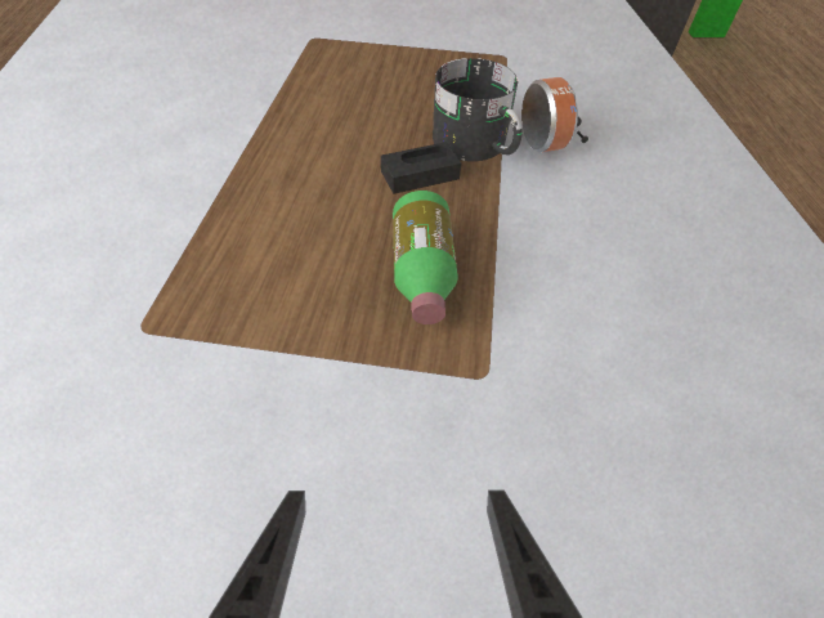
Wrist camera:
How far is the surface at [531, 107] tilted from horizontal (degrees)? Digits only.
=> 90
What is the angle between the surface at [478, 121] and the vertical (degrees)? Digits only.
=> 1
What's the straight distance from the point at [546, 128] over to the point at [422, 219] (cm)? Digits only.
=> 24
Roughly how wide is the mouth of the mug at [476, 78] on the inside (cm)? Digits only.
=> 10
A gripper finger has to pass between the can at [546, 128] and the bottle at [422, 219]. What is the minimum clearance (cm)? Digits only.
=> 18
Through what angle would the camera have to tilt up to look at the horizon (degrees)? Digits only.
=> 52
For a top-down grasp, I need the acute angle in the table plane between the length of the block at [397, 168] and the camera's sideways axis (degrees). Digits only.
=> 21
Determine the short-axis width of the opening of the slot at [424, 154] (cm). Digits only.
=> 2
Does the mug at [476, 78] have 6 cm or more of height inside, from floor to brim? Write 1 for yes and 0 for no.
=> 1
